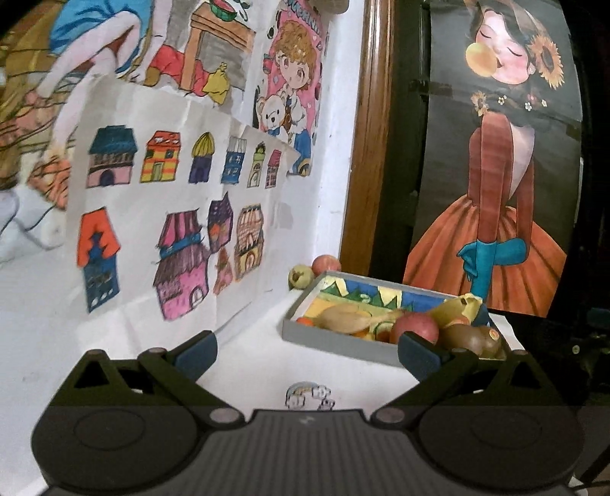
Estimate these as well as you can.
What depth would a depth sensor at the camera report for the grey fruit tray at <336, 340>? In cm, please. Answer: 38.0 cm.
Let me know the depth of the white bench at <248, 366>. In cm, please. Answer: 33.9 cm.
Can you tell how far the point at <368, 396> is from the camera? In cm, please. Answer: 30.9 cm.
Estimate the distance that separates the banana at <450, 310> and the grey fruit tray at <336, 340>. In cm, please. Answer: 16.8 cm.
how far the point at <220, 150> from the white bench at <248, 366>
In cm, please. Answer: 26.3 cm.
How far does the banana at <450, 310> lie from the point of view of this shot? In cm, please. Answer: 36.0 cm.
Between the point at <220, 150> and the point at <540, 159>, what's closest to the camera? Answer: The point at <220, 150>.
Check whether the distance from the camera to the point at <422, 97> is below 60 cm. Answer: No.
